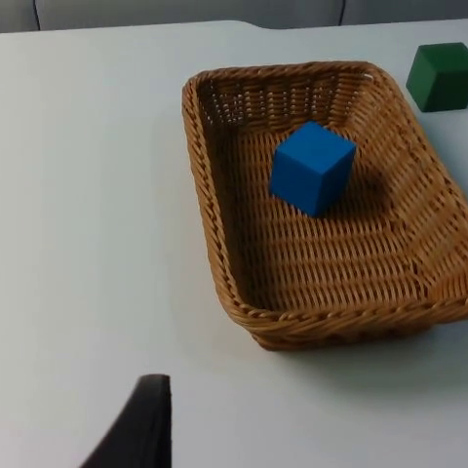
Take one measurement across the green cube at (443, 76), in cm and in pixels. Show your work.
Actual size ≈ 6.8 cm
Opposite edges: (442, 44), (446, 109)
Size in pixels = sqrt((446 - 442)^2 + (109 - 44)^2) = 65 px
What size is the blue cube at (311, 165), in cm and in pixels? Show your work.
Actual size ≈ 7.1 cm
Opposite edges: (291, 204), (330, 131)
Size in pixels = sqrt((330 - 291)^2 + (204 - 131)^2) = 83 px
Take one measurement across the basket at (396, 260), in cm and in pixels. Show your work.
Actual size ≈ 20.1 cm
Opposite edges: (202, 218), (452, 181)
Size in pixels = sqrt((452 - 202)^2 + (218 - 181)^2) = 253 px
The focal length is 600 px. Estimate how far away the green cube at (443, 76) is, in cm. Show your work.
Distance from the camera = focal length * actual size / size in pixels = 600 * 6.8 / 65 = 62.8 cm
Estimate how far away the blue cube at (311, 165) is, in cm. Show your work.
Distance from the camera = focal length * actual size / size in pixels = 600 * 7.1 / 83 = 51.3 cm
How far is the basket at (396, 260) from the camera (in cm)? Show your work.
Distance from the camera = focal length * actual size / size in pixels = 600 * 20.1 / 253 = 47.7 cm
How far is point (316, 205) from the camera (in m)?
0.520
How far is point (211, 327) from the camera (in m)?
0.471
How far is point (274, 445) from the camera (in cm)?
40.9
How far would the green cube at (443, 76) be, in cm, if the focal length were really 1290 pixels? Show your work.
Distance from the camera = focal length * actual size / size in pixels = 1290 * 6.8 / 65 = 135.0 cm
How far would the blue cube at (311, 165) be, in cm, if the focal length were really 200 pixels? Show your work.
Distance from the camera = focal length * actual size / size in pixels = 200 * 7.1 / 83 = 17.1 cm
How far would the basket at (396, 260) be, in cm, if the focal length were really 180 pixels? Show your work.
Distance from the camera = focal length * actual size / size in pixels = 180 * 20.1 / 253 = 14.3 cm
